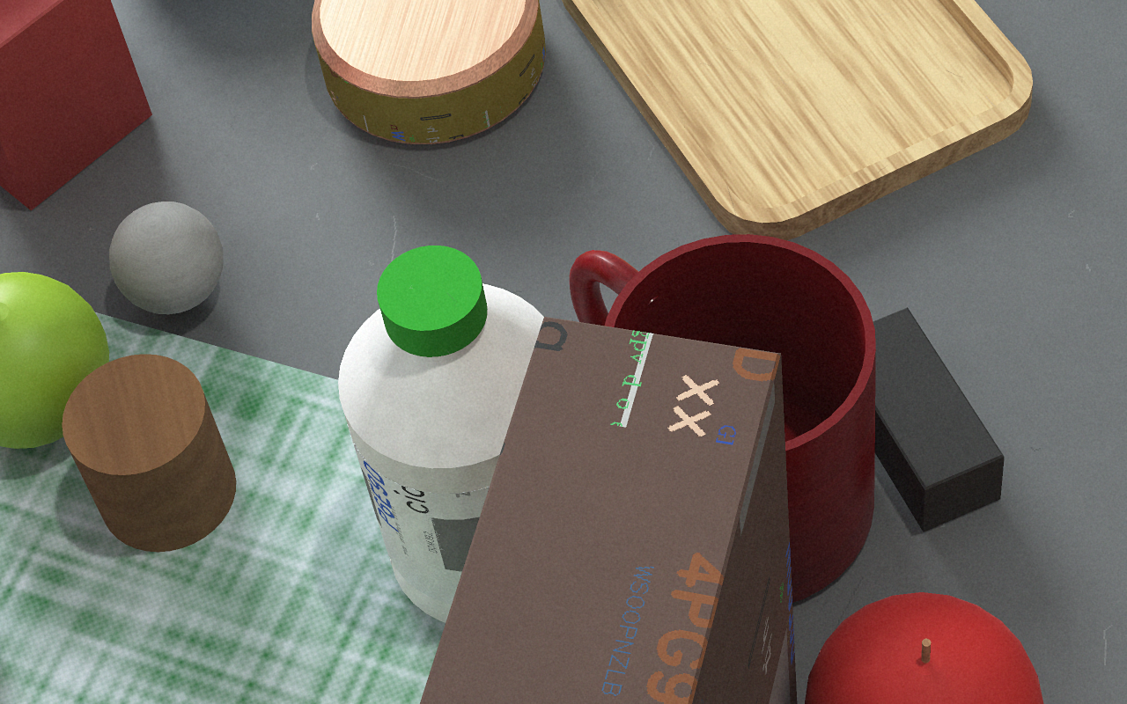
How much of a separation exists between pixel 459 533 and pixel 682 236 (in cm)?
18.3

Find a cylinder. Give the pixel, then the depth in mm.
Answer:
(150, 452), 781 mm

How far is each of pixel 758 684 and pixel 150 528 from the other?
241 mm

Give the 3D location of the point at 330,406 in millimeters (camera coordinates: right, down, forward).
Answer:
(-80, 19, 844)

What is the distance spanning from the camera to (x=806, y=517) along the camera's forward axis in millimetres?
743

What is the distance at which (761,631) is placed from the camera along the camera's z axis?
0.65 m

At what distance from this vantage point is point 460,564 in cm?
75.4

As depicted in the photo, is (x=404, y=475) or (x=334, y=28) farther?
(x=334, y=28)

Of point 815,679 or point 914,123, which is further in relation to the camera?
point 914,123

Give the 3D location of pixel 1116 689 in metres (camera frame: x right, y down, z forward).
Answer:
(0.171, 0.104, 0.757)

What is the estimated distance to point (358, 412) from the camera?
0.72 meters

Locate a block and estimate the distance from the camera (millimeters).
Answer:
(929, 429), 786 millimeters

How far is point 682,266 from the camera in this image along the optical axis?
75.8cm

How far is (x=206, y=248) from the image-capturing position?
85.1 cm

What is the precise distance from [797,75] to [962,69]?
61 mm

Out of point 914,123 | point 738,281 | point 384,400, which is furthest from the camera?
point 914,123

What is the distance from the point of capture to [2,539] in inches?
32.51

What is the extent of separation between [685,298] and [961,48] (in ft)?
0.65

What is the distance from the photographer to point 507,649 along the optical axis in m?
0.56
